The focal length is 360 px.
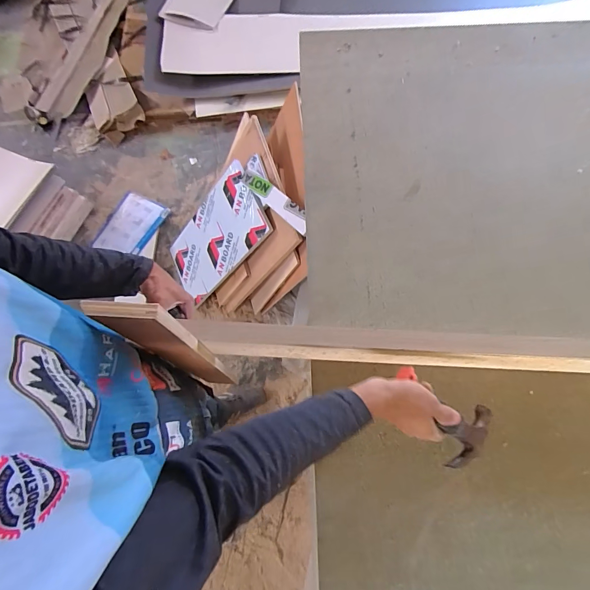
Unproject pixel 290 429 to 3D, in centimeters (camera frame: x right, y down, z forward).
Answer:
(-0.6, 15.8, 42.3)

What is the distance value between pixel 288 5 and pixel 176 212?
4.289ft

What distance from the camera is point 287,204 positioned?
111.6cm

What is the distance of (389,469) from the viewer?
59.2 cm

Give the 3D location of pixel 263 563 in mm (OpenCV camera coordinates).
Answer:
(-105, 886, 1194)

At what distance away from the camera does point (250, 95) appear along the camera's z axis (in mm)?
1694

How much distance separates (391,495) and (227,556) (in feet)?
3.067

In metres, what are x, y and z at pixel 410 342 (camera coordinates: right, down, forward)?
(0.174, 0.072, 0.545)

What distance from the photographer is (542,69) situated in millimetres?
830

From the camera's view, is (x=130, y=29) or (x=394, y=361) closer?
(x=394, y=361)

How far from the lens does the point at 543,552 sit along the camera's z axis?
0.544 m

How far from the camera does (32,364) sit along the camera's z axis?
0.980ft

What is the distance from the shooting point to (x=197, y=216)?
1.416 meters

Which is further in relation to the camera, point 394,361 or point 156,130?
point 156,130

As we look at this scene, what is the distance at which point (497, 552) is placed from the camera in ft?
1.794

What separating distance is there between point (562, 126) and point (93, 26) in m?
2.388

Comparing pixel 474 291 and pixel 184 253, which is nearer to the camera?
pixel 474 291

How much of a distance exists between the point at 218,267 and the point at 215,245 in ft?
0.274

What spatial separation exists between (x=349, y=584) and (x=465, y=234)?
0.634 m

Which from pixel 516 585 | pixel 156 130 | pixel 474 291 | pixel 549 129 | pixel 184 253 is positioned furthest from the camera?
pixel 156 130

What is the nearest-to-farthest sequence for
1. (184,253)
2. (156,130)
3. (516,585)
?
(516,585), (184,253), (156,130)

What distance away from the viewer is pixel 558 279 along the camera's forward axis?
2.265 feet

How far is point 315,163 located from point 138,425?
0.592m
